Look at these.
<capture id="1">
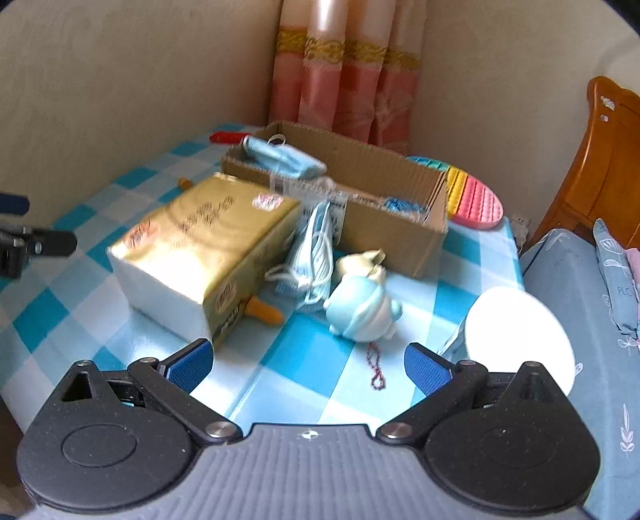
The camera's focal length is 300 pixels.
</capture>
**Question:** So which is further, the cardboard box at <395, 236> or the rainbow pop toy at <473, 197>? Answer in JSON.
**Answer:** {"estimate": "rainbow pop toy"}

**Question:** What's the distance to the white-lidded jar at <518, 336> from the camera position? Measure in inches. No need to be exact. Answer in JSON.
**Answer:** {"estimate_in": 6}

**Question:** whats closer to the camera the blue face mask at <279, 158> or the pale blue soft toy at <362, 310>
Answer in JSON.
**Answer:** {"estimate": "pale blue soft toy"}

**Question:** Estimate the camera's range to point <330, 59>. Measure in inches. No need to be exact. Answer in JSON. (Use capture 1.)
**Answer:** {"estimate_in": 17}

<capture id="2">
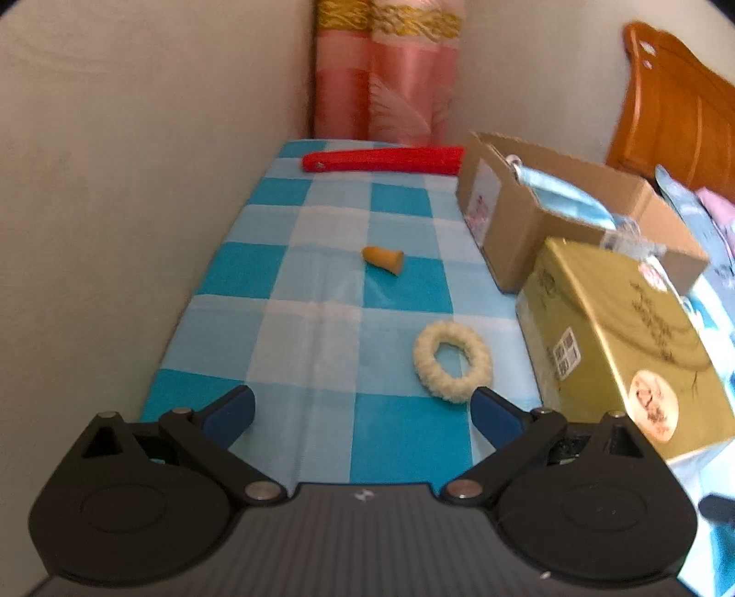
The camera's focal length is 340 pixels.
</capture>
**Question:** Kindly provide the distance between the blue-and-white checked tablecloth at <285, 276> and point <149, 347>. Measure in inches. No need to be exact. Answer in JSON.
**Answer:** {"estimate_in": 4}

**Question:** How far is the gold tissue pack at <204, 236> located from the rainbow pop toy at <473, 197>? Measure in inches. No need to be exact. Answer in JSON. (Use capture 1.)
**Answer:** {"estimate_in": 16}

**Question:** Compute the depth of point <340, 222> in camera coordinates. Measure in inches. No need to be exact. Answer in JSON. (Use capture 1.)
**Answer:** {"estimate_in": 10}

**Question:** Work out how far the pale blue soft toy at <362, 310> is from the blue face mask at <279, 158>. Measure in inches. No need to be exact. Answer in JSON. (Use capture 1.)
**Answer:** {"estimate_in": 7}

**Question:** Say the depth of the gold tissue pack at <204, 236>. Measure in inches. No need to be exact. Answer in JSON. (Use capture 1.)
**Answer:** {"estimate_in": 8}

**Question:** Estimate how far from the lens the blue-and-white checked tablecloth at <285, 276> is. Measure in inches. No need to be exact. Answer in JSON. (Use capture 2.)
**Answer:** {"estimate_in": 8}

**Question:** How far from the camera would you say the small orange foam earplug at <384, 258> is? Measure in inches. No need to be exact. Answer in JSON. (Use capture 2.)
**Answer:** {"estimate_in": 9}

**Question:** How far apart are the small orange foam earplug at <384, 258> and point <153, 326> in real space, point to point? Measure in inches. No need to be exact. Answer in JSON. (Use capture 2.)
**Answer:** {"estimate_in": 6}

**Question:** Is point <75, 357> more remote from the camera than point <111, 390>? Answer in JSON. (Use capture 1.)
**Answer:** {"estimate": true}

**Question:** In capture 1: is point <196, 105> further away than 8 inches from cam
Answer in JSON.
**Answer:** {"estimate": true}

